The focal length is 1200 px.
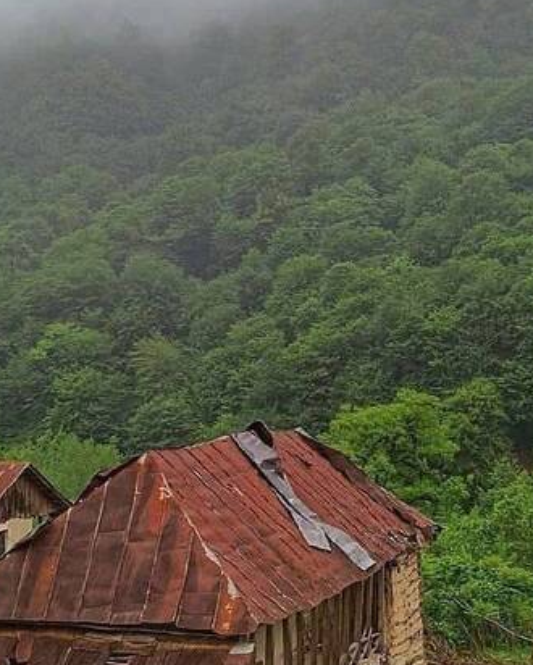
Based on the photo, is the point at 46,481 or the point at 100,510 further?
the point at 46,481

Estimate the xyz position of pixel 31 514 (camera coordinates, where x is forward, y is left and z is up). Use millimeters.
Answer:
(30949, 6047, -4671)

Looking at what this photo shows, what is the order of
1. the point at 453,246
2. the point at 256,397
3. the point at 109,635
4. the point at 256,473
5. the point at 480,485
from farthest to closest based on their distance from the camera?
the point at 453,246 > the point at 256,397 > the point at 480,485 > the point at 256,473 > the point at 109,635

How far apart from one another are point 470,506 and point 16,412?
33.1 m

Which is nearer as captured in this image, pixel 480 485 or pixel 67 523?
pixel 67 523

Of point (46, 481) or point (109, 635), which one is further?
point (46, 481)

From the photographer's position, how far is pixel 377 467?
127ft

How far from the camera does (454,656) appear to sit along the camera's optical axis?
79.7ft

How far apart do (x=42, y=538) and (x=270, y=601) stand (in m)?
3.17

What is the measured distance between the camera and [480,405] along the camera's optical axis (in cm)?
5100

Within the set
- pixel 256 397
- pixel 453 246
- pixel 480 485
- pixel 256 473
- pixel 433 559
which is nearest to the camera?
pixel 256 473

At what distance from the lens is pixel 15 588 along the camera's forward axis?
1510 centimetres

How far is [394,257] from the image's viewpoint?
71392 mm

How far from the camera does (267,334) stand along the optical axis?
64.8 metres

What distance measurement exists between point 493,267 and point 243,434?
42.8 m

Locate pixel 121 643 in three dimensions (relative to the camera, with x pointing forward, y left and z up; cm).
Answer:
(1417, 170, -365)

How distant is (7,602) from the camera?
590 inches

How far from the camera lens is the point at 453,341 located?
56.1 metres

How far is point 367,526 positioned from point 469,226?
54.0 meters

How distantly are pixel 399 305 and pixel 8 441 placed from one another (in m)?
21.9

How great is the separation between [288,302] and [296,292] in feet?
5.89

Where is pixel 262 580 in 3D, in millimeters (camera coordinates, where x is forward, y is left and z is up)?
(14794, 49, -3042)

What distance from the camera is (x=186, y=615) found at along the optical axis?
45.6 feet
